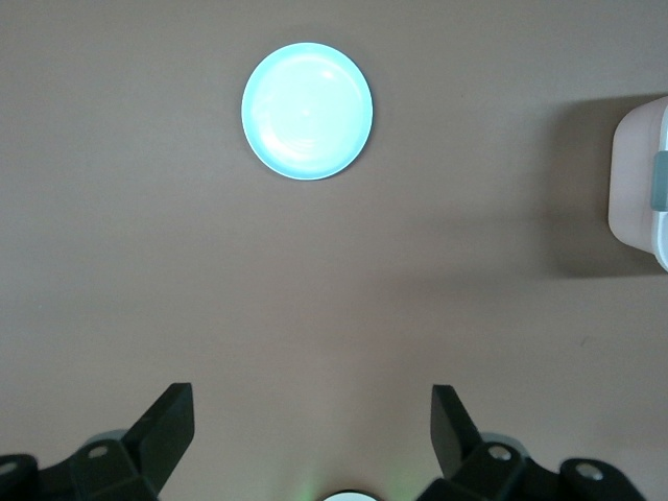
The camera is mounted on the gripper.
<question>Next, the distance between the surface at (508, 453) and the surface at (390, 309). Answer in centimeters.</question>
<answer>Estimated: 53 centimeters.</answer>
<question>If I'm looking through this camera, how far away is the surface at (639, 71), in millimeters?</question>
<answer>It's roughly 553 millimeters from the lens.</answer>
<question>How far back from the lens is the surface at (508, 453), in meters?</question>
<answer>0.10 meters, roughly.</answer>
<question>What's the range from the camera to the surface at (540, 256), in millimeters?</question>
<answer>About 608 millimeters from the camera.</answer>
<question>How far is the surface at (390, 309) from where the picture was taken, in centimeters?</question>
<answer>Its depth is about 63 centimeters.</answer>
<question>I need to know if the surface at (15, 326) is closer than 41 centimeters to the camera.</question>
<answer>No.</answer>
